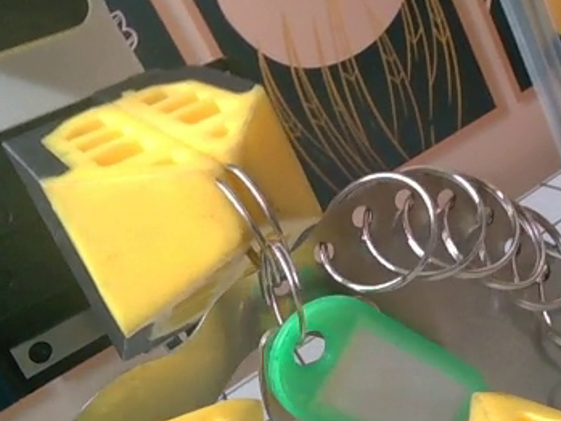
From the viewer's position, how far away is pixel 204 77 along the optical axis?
0.162 meters

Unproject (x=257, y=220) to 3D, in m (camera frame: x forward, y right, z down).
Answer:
(0.112, -0.004, 0.002)

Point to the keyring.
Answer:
(547, 261)

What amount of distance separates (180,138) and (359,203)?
4.0 cm

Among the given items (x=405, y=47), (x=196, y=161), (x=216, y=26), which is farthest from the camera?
(x=405, y=47)

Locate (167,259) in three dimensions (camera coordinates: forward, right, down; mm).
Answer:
(116, -20, 9)

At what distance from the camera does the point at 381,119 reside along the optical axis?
0.834 meters

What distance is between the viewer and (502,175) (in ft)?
2.920

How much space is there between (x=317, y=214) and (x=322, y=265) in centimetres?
1.2

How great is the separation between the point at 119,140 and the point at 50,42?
57 mm

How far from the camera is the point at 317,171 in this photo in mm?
827

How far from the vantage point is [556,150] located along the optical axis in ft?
2.966

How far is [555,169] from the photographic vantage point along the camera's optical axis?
0.916 metres

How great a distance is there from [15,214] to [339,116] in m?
0.676

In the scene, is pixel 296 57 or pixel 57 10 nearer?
pixel 57 10

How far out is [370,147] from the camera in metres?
0.837

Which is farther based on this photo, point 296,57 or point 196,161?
point 296,57

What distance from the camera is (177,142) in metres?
0.125

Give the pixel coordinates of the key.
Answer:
(368,384)
